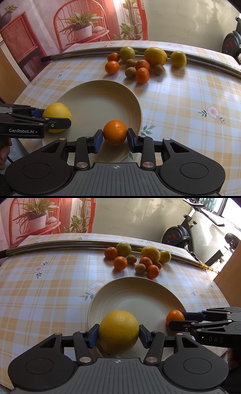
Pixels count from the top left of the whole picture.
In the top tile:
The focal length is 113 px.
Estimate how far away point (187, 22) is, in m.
0.803
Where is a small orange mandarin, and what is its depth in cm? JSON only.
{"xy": [115, 133], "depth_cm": 13.0}
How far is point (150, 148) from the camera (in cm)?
7.5
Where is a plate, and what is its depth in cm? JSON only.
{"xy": [96, 96], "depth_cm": 24.7}
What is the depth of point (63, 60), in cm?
45.4
